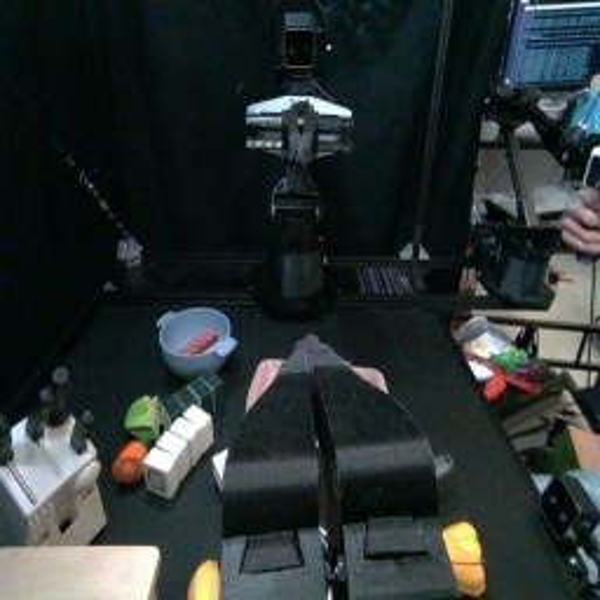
distance from camera to the point at x=251, y=341?
Answer: roughly 67.4 cm
distance from camera to the point at x=179, y=144?
Answer: roughly 83.6 cm
distance from camera to the egg sushi near x=174, y=448?
Answer: roughly 44.7 cm
